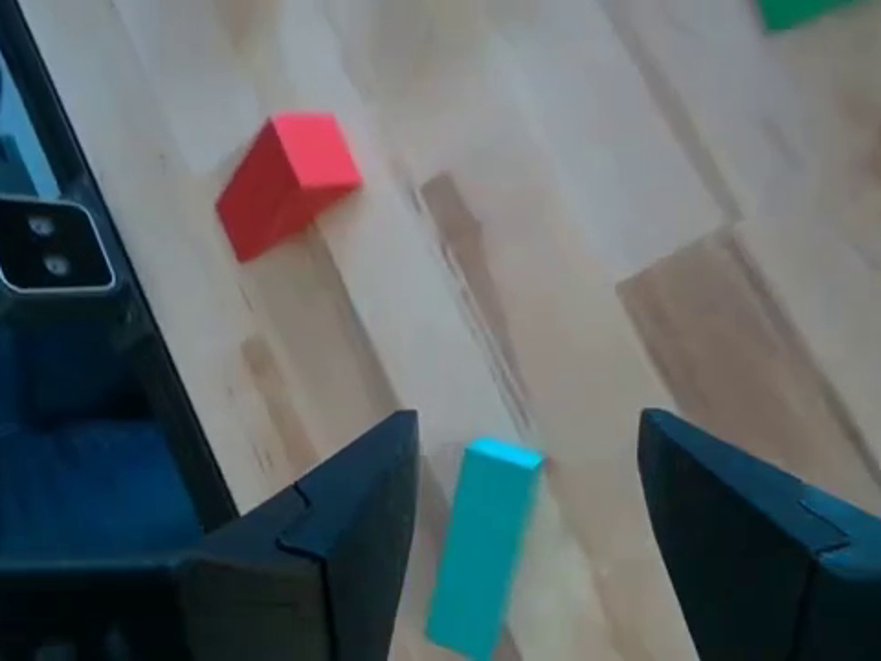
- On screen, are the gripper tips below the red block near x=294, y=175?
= Yes
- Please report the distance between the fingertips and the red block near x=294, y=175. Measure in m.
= 0.140
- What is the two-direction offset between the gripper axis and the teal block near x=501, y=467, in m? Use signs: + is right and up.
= -0.004, -0.056
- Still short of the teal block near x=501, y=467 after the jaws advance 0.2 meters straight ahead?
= No
